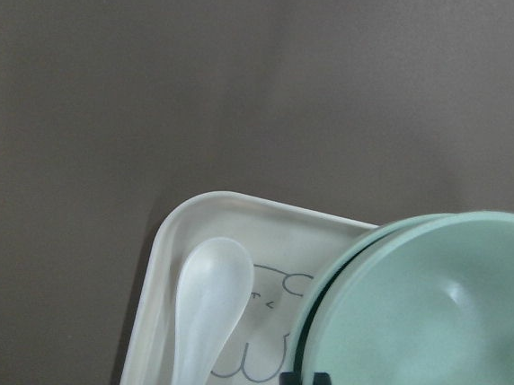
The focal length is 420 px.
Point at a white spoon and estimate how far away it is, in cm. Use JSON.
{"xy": [216, 276], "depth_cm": 20.5}
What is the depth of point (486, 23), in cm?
23.6
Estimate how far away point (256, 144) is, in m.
0.22
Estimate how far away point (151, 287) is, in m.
0.21
